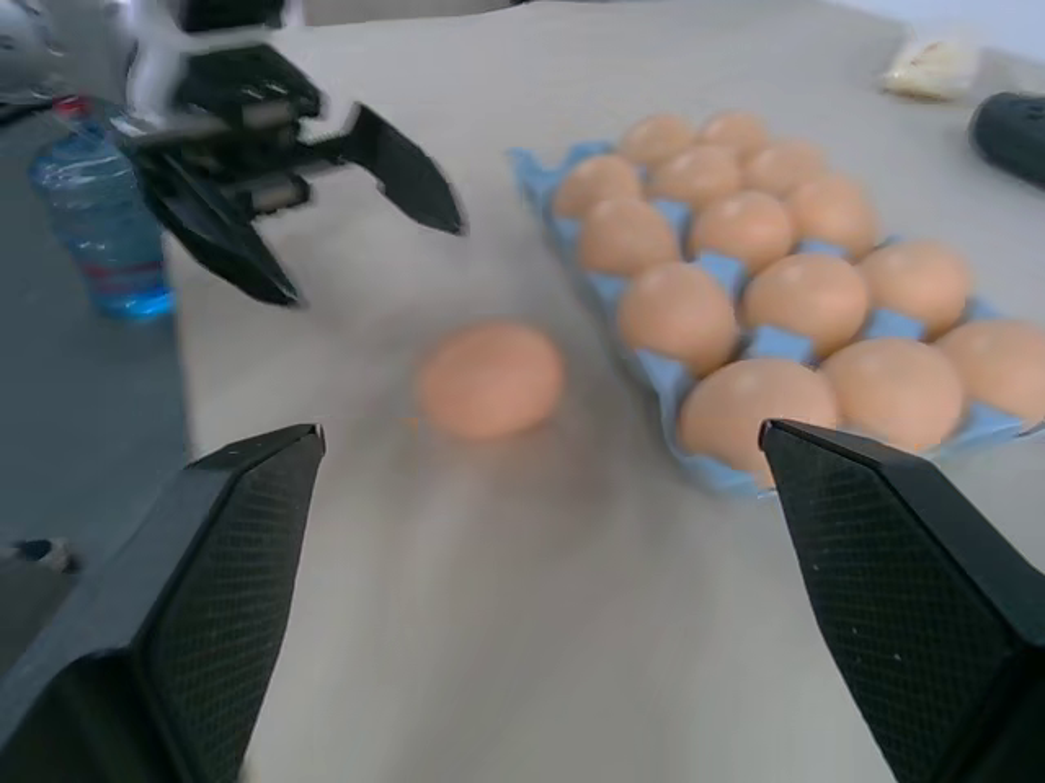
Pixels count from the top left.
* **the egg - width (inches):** 2.0
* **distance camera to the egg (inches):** 8.2
